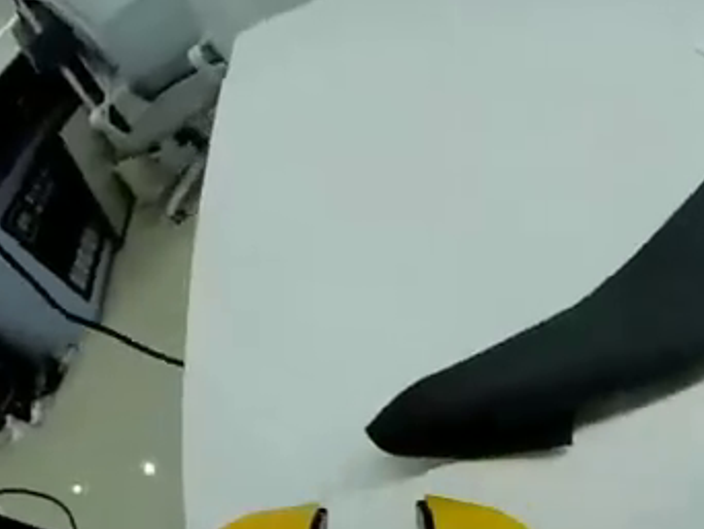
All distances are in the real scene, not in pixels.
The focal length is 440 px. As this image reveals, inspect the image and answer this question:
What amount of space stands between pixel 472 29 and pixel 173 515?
4.052 ft

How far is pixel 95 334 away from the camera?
1591 mm

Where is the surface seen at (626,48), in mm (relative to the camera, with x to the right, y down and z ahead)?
(233, -196, 291)

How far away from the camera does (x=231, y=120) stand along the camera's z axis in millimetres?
457

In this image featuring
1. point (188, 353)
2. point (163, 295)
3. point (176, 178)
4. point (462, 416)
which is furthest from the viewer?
point (176, 178)

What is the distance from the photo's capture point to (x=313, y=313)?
0.235 m

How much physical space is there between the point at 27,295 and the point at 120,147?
776 millimetres

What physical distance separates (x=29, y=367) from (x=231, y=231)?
196.2 cm

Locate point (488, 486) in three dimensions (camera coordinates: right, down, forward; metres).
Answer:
(0.052, 0.085, 0.146)

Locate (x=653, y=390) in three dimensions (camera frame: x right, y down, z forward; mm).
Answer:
(122, 48, 141)

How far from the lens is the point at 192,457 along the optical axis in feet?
0.677

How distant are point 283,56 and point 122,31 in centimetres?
157.6

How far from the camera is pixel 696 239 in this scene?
0.162 m

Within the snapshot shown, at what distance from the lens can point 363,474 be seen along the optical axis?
16.9 cm

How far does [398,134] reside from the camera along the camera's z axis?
0.312 meters

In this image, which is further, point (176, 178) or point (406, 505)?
point (176, 178)

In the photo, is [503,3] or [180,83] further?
[180,83]

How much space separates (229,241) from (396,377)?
17.3 centimetres

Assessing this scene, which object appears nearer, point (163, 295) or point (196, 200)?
point (163, 295)

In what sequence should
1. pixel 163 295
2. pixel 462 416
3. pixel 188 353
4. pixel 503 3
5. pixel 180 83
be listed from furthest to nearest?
pixel 180 83 → pixel 163 295 → pixel 503 3 → pixel 188 353 → pixel 462 416

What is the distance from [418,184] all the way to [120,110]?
81.90 inches

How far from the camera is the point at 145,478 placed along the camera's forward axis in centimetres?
107.3

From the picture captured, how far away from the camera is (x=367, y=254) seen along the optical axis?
0.812ft
